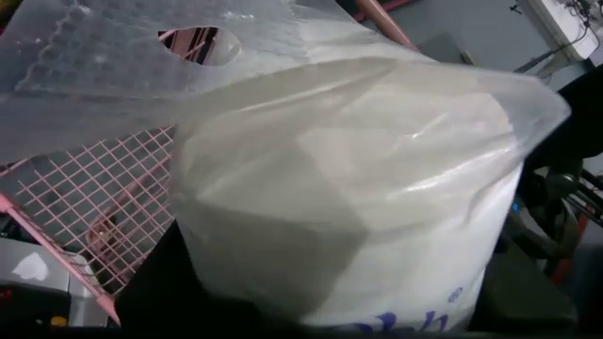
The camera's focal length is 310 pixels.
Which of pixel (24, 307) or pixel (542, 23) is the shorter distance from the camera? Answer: Pixel (24, 307)
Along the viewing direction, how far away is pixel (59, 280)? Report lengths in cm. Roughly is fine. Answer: 76 cm
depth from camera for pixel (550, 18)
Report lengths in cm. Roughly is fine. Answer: 121 cm
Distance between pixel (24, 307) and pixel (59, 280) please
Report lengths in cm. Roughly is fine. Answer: 8 cm
